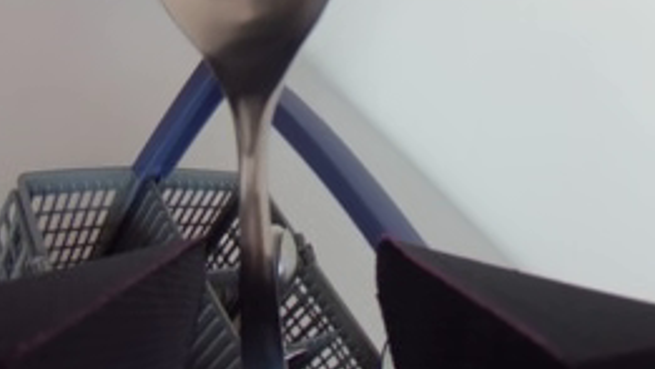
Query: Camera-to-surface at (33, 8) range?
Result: 21.2 inches.
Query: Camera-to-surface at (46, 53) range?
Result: 19.7 inches.
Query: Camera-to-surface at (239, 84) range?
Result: 5.3 inches.
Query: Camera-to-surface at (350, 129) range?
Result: 29.9 inches.
